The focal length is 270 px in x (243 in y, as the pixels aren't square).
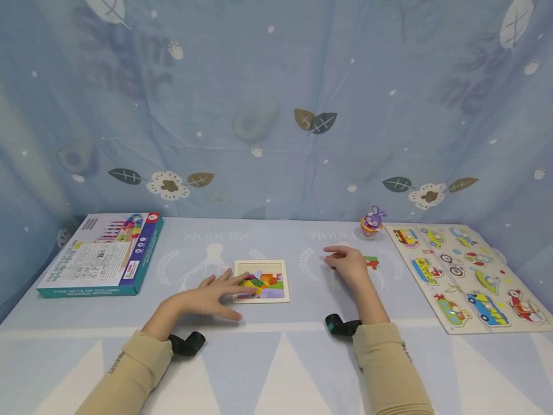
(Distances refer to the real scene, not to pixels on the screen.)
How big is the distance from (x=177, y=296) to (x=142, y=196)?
0.323 m

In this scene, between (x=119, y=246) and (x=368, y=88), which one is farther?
(x=119, y=246)

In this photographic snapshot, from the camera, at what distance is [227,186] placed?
2.098 feet

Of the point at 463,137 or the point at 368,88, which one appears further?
the point at 463,137

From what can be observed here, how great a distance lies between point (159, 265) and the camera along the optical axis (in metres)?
0.572

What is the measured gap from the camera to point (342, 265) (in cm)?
53.2

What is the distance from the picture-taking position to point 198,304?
1.400ft

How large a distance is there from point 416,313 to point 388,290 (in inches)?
2.47

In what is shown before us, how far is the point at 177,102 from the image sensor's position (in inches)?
19.51

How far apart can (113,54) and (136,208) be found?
37.5 centimetres

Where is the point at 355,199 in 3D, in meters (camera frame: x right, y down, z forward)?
(0.196, -0.021, 0.682)

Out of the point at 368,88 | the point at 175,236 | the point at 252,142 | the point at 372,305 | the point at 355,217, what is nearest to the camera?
the point at 372,305

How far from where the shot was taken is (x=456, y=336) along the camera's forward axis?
493 mm

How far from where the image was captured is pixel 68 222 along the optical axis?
2.204ft

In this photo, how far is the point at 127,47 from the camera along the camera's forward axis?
42.7cm

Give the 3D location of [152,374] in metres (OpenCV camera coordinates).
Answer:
(-0.168, 0.251, 0.363)

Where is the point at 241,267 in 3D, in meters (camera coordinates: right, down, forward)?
(-0.076, 0.141, 0.579)

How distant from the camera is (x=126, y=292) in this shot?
0.493m

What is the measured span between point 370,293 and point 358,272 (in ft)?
0.151

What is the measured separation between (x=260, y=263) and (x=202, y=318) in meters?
0.169

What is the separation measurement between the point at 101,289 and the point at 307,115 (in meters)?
0.529

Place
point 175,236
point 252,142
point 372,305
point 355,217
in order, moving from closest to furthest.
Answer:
point 372,305 → point 252,142 → point 175,236 → point 355,217
